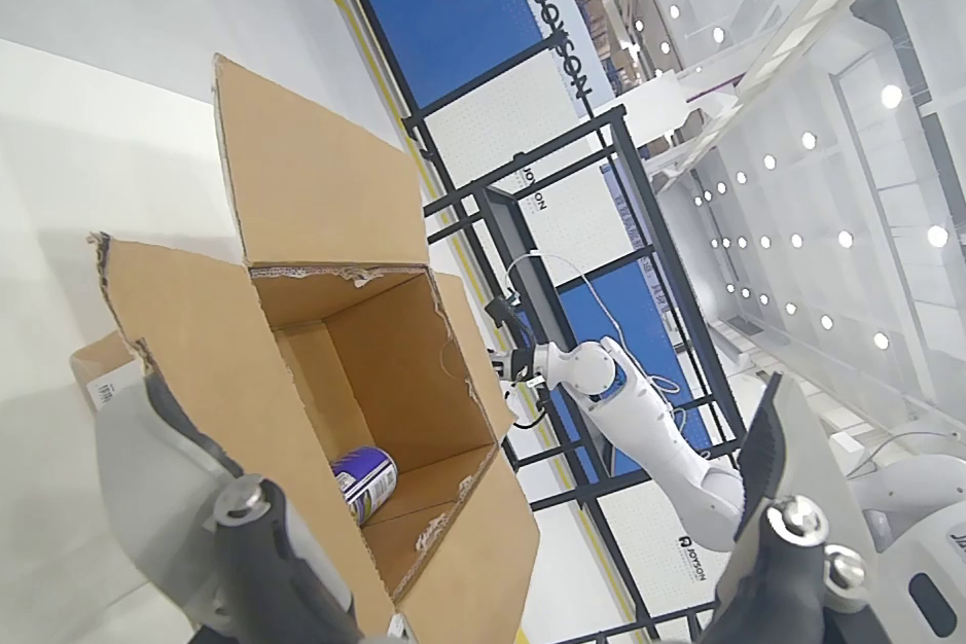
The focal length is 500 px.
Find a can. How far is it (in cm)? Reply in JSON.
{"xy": [368, 475], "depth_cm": 47.9}
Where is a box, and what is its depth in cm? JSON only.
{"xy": [305, 351], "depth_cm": 56.0}
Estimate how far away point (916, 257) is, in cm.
462.2
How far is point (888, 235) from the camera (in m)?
4.776
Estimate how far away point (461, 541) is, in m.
0.415
